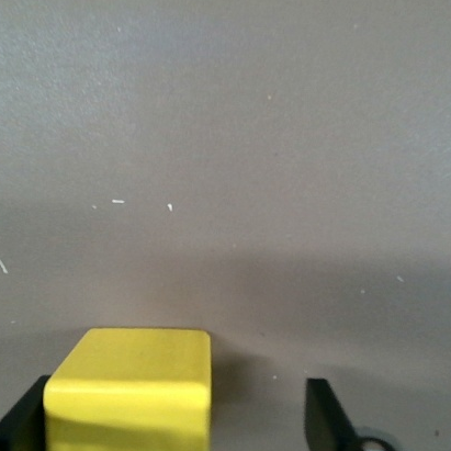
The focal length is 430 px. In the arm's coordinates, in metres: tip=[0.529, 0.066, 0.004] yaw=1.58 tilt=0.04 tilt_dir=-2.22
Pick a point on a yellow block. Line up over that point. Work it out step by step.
Yellow block: pixel (132, 409)
Spot straight below the gripper: (188, 390)
Offset right in the picture ~ -0.014 m
Offset up in the picture ~ 0.010 m (measured parallel to the ground, though from here the point appears below the landing spot)
Picture right, in the arm's axes = (cos(yaw), sin(yaw)) = (cos(1.58), sin(1.58)) = (-0.009, 1.000)
Picture up, in the arm's axes = (-sin(yaw), cos(yaw)) = (-1.000, -0.009)
Move = offset right * picture right + offset up * picture up = -0.014 * (-0.009, 1.000) + 0.010 * (-1.000, -0.009) = (-0.010, -0.014) m
New position = tip + move = (0.529, 0.066) + (-0.010, -0.014) = (0.519, 0.052) m
Distance to move = sqrt((-0.010)**2 + (-0.014)**2) = 0.017 m
Lined up already (within 0.02 m)? 0.017 < 0.02, so yes
